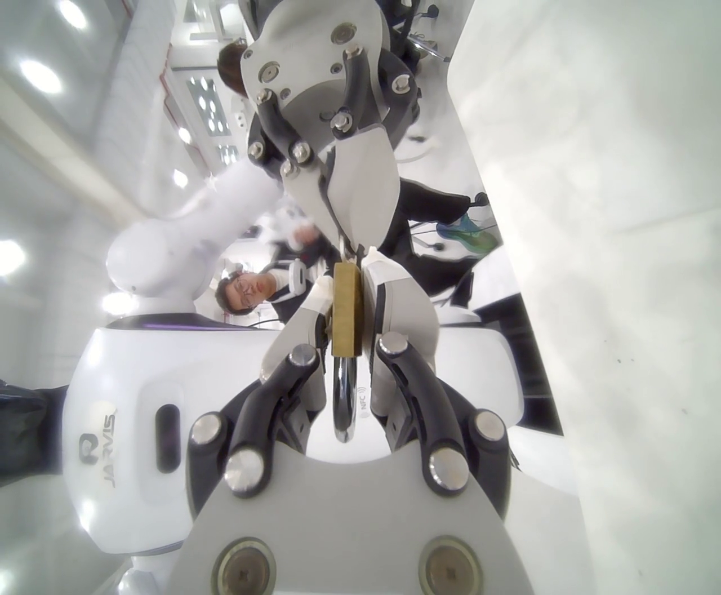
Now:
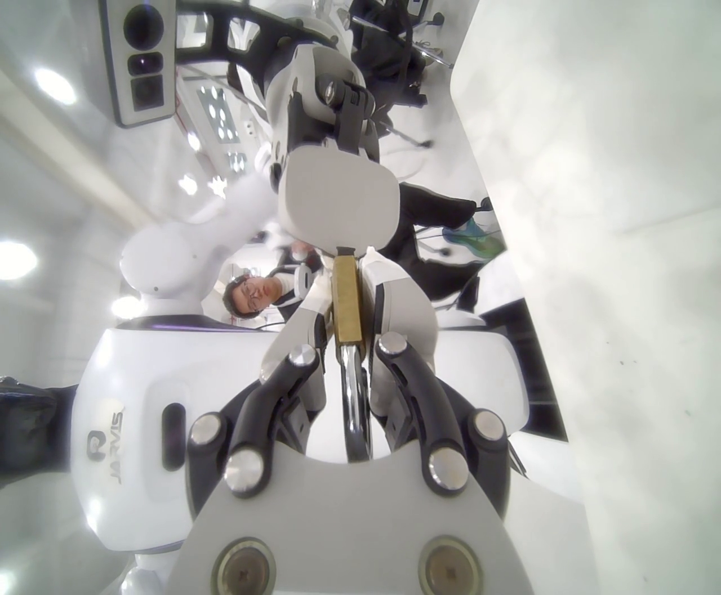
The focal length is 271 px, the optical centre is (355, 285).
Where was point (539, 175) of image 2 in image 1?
[537, 171]
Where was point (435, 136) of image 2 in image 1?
[430, 130]
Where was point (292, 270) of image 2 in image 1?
[286, 266]
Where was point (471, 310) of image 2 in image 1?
[465, 305]
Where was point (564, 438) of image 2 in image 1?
[559, 432]
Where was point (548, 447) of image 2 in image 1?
[543, 441]
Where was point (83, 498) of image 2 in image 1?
[76, 501]
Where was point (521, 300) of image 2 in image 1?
[517, 295]
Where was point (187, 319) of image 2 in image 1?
[181, 318]
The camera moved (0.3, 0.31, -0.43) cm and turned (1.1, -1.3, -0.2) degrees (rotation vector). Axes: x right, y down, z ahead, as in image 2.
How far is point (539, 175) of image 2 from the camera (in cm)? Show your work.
In image 1: (537, 171)
Lens distortion: too large to triangulate
Depth ≈ 26.4 cm
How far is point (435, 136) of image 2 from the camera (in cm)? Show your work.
In image 1: (430, 130)
Lens distortion: small
With the camera's turn undone = (430, 130) rotated by (-1.1, 1.3, 0.2) degrees = (436, 136)
Parallax in x = 436 − 435 = 1 px, too small to triangulate
Depth ≈ 172.3 cm
